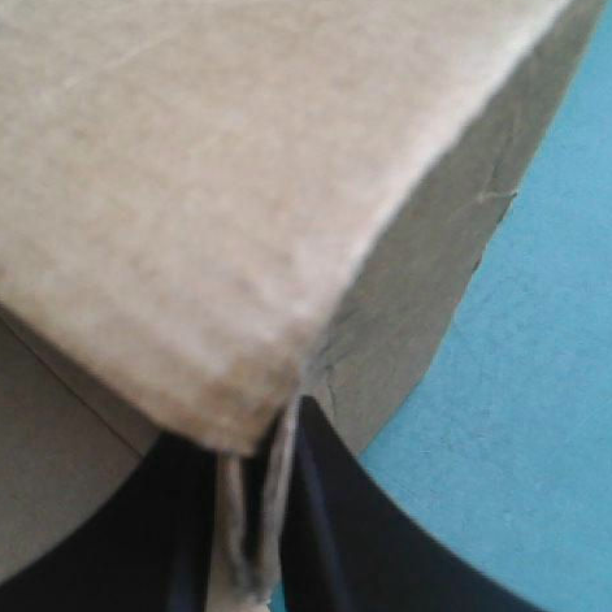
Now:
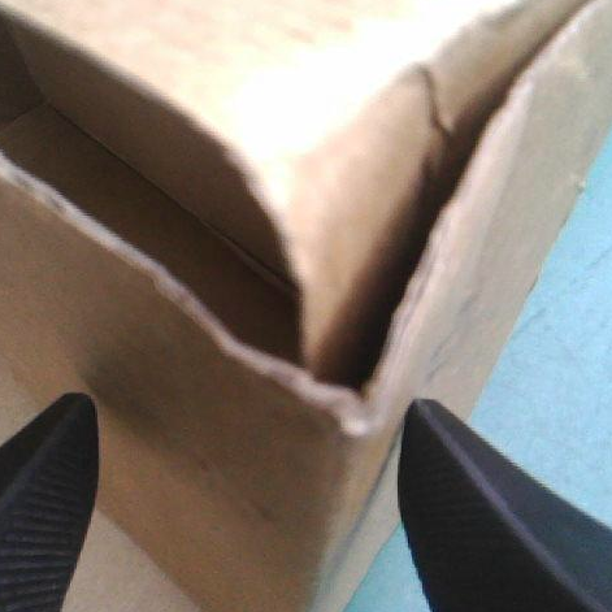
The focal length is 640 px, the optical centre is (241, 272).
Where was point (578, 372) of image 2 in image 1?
[466, 352]
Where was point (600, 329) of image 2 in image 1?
[488, 310]
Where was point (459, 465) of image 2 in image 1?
on the gripper
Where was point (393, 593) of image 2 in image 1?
hidden
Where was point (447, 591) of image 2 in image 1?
on the gripper
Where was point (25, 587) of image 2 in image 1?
on the gripper
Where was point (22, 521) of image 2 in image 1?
on the gripper
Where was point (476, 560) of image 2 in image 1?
on the gripper
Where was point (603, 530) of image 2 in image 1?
on the gripper
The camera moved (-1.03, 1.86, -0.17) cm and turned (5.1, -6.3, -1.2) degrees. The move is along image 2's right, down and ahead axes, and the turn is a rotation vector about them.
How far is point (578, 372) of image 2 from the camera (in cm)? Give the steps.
Same point in image 1: (466, 352)
Lens distortion: small
Without the rotation = (466, 352) rotated by (-5.1, 6.3, 1.2) degrees = (551, 422)
Disparity in y = 422 − 372 = 50 px
Pixels from centre = 422 − 272 = 150 px
Depth = (focal length × move down − pixels from centre × move ahead) ÷ disparity = (640 × 1.86 − 150 × (-0.17)) ÷ 50 = (1190.4 − (-25.5)) ÷ 50 = 1215.9 ÷ 50 = 24.3 cm
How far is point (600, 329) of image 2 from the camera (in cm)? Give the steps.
Same point in image 1: (488, 310)
Lens distortion: small
Without the rotation = (488, 310) rotated by (-5.1, 6.3, 1.2) degrees = (574, 377)
Disparity in y = 377 − 329 = 48 px
Pixels from centre = 377 − 272 = 105 px
Depth = (focal length × move down − pixels from centre × move ahead) ÷ disparity = (640 × 1.86 − 105 × (-0.17)) ÷ 48 = (1190.4 − (-17.85)) ÷ 48 = 1208.25 ÷ 48 = 25.2 cm
